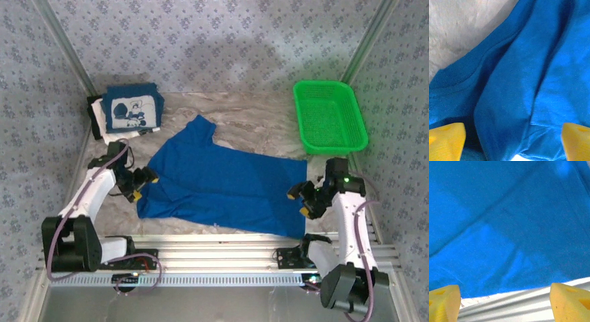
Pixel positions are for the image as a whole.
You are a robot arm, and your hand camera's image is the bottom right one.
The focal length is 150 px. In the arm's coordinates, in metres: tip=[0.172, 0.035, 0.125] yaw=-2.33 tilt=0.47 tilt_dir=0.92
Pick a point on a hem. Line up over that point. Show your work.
Hem: at (506, 289)
Going straight down, the gripper lands at: (545, 224)
Error right in the picture ≈ -0.053 m
Error up in the picture ≈ -0.139 m
Picture right, in the arm's axes = (cos(yaw), sin(yaw)) = (cos(-2.33), sin(-2.33)) = (-0.688, -0.725)
Picture up, in the arm's axes = (-sin(yaw), cos(yaw)) = (0.725, -0.688)
Move = error right * picture right + error up * picture up = -0.053 * (-0.688, -0.725) + (-0.139) * (0.725, -0.688) = (-0.064, 0.134) m
Target = tip + move = (0.172, 0.035) + (-0.064, 0.134) = (0.108, 0.169) m
Length of the move = sqrt((-0.064)^2 + 0.134^2) = 0.148 m
Lined up already (within 0.02 m)? 0.148 >= 0.02, so no
